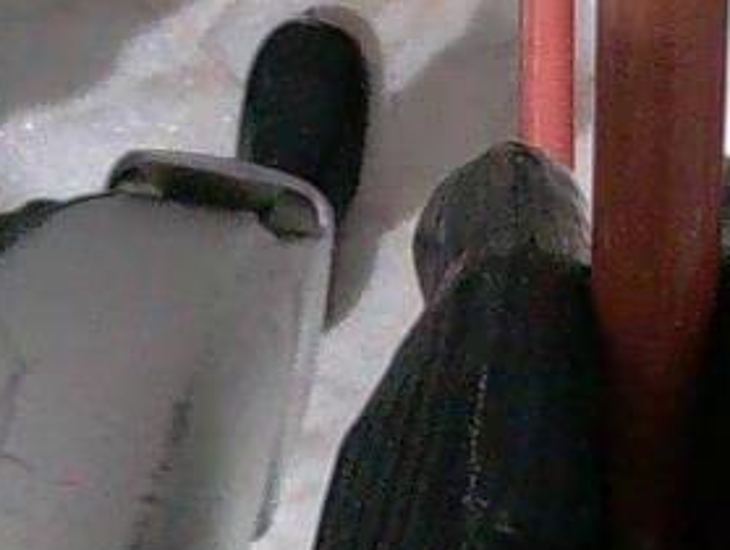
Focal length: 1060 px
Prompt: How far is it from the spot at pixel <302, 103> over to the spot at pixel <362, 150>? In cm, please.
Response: The distance of the spot at pixel <302, 103> from the spot at pixel <362, 150> is about 5.1cm.

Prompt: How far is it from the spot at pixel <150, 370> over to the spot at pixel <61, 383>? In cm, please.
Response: The distance of the spot at pixel <150, 370> from the spot at pixel <61, 383> is about 1.5cm.

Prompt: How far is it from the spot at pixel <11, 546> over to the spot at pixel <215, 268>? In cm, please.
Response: The distance of the spot at pixel <11, 546> from the spot at pixel <215, 268> is about 9.1cm.

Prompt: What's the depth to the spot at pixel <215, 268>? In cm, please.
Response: Measured from the camera, the spot at pixel <215, 268> is 21.8cm away.

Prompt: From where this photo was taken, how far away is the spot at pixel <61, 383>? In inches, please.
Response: From the viewpoint of this photo, the spot at pixel <61, 383> is 6.2in away.

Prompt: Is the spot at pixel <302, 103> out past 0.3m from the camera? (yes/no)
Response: yes

